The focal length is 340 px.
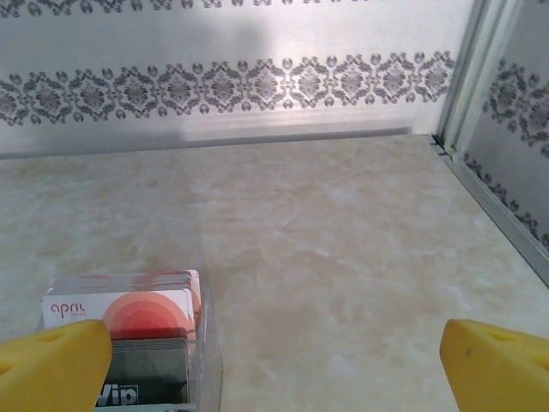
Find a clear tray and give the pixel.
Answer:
[208, 352]

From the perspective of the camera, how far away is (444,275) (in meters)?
0.295

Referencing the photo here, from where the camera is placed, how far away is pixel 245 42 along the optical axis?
16.77 inches

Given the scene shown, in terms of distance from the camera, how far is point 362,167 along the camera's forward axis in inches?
16.88

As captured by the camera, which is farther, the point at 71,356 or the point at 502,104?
the point at 502,104

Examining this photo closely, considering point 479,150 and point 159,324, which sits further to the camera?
point 479,150

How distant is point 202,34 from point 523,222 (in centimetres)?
45.2

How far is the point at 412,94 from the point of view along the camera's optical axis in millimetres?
485

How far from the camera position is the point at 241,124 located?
1.622ft

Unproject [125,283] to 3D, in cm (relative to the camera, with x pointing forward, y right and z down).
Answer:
(20.1, -8.9, 4.4)

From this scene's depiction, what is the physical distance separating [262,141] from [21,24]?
12.81 inches

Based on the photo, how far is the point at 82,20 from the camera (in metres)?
0.397

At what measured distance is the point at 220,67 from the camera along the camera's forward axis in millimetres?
443

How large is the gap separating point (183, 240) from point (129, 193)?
0.379 feet

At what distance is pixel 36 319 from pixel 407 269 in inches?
12.47

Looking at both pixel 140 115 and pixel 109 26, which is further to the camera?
pixel 140 115

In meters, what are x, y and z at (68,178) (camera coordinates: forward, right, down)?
(0.432, -0.266, -0.041)

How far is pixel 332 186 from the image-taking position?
400mm
